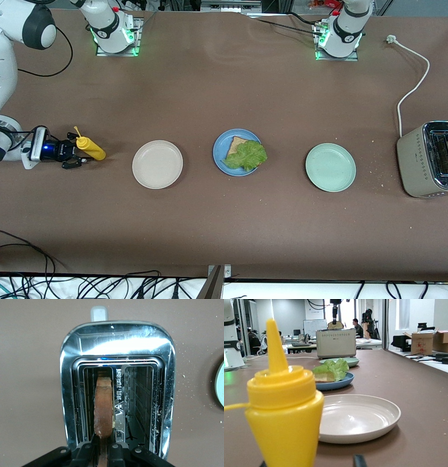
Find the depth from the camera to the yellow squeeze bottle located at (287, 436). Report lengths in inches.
4.0

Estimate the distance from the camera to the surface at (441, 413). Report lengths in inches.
16.7

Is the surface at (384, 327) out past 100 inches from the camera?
No

